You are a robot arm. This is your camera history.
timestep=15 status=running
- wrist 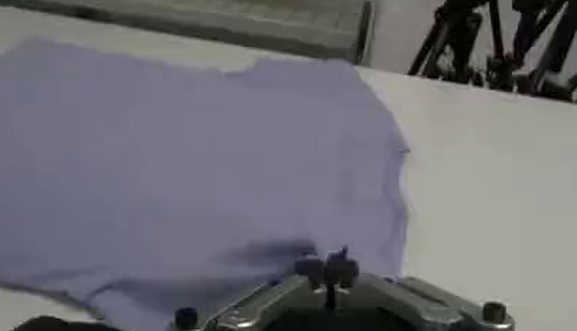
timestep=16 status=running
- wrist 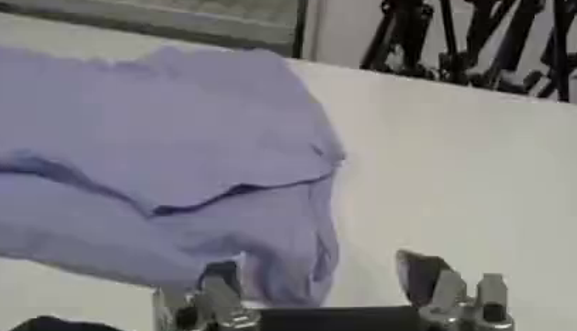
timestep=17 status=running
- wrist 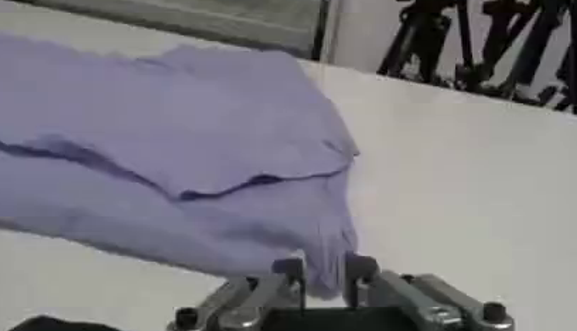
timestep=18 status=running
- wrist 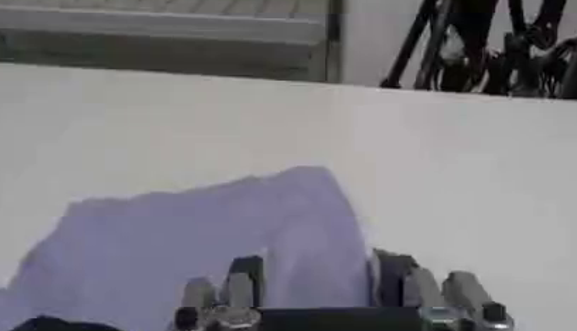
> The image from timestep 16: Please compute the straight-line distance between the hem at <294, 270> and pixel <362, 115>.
About 255 millimetres apart.
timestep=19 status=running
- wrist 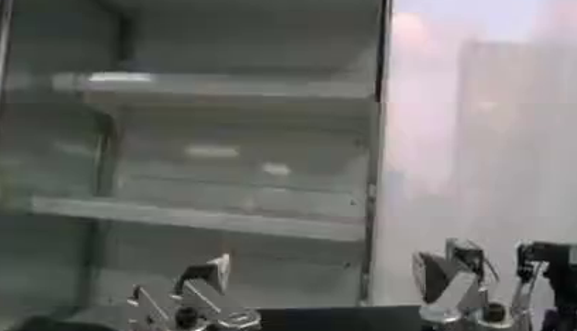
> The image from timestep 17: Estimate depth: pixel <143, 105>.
About 448 millimetres from the camera.
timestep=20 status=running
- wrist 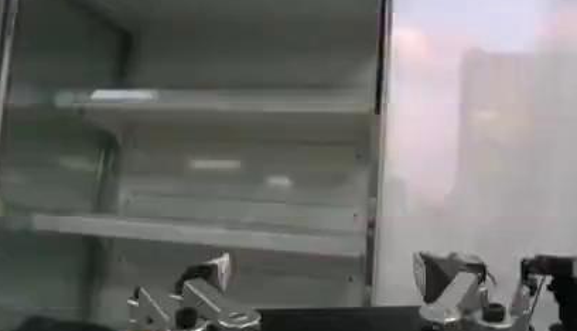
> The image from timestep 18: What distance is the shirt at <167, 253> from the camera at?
Roughly 237 millimetres from the viewpoint.
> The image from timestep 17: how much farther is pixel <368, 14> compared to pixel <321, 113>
Pixel <368, 14> is farther by 819 millimetres.
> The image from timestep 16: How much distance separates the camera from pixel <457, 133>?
Pixel <457, 133> sits about 482 millimetres away.
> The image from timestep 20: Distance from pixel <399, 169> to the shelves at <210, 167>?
It's about 652 millimetres.
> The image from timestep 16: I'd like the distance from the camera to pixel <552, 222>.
358 millimetres, roughly.
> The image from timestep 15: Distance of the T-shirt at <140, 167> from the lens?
It's 462 millimetres away.
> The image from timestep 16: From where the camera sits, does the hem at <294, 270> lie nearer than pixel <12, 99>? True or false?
True
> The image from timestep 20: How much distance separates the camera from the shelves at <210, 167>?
That's 1601 millimetres.
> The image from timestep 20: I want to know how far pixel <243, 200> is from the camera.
It's roughly 1564 millimetres from the lens.
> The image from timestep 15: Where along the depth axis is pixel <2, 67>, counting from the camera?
Pixel <2, 67> sits about 633 millimetres away.
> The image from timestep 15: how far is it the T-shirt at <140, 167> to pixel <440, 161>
About 322 millimetres.
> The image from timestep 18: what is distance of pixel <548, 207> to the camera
272 millimetres, roughly.
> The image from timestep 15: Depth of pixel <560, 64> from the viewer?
Around 1184 millimetres.
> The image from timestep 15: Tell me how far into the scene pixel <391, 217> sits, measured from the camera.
427 millimetres or so.
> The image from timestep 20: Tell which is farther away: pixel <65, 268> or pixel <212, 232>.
Pixel <65, 268> is further.
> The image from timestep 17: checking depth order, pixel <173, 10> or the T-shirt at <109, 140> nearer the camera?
Closer: the T-shirt at <109, 140>
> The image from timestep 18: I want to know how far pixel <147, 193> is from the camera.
280 millimetres, roughly.
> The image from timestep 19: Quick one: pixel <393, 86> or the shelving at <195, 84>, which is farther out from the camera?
Pixel <393, 86>, by depth.
